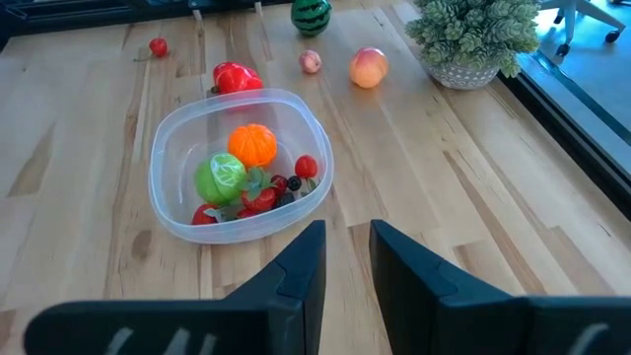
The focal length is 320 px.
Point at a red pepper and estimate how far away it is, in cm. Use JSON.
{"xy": [235, 77], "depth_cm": 38.9}
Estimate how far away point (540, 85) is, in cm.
41.7
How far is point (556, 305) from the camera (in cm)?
3.6
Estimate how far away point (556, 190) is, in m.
0.34
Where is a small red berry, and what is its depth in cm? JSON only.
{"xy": [159, 45], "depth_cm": 48.7}
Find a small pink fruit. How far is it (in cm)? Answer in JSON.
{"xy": [311, 61], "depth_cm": 45.3}
